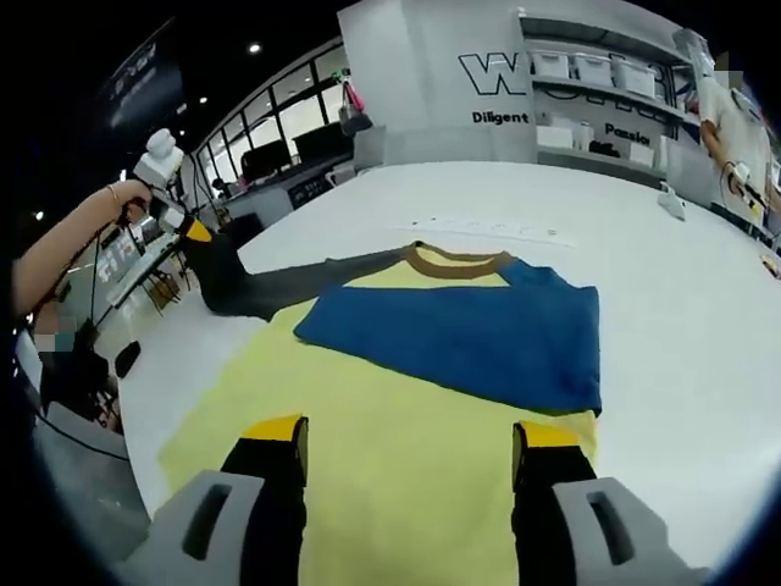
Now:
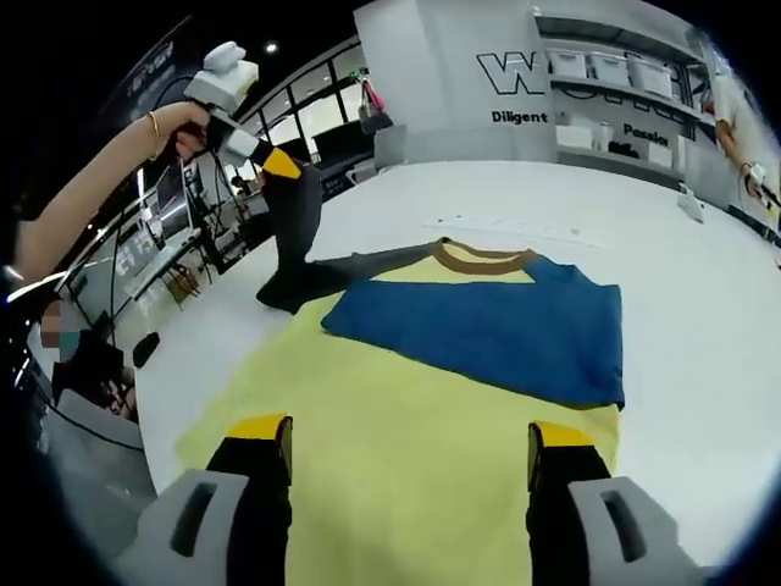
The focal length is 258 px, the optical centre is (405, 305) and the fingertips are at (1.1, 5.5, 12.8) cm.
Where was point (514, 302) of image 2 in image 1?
[487, 306]
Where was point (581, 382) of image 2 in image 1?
[556, 388]
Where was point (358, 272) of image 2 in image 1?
[331, 278]
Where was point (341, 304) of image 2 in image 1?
[314, 311]
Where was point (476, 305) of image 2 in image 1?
[448, 311]
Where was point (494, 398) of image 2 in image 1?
[468, 405]
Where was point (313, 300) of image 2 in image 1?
[286, 308]
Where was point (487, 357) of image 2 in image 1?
[460, 363]
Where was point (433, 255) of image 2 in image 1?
[406, 260]
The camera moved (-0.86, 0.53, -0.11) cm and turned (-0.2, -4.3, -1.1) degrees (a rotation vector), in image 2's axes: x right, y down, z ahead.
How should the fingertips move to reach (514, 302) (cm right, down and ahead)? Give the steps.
Match in image 1: (487, 306)
Lens distortion: small
Corrected for the turn = (487, 306) rotated by (0.2, 4.3, 1.1) degrees = (509, 307)
Disparity in x = 509 - 514 = -5 px, too small to triangulate
Depth by eye: about 23.1 cm
Right of the camera: about 10.4 cm
Down from the camera: about -0.3 cm
From the fingertips = (right, down, depth) - fingertips = (10.4, -0.3, 23.1) - (1.1, 5.5, 12.8) = (9.3, -5.8, 10.3) cm
Between the fingers? no
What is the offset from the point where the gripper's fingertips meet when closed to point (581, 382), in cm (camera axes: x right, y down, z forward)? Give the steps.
Match in image 1: (556, 388)
Lens distortion: too large to triangulate
Depth by eye: about 15.2 cm
Right of the camera: about 13.0 cm
Down from the camera: about 5.7 cm
From the fingertips = (right, down, depth) - fingertips = (13.0, 5.7, 15.2) - (1.1, 5.5, 12.8) = (11.9, 0.2, 2.4) cm
Between the fingers? no
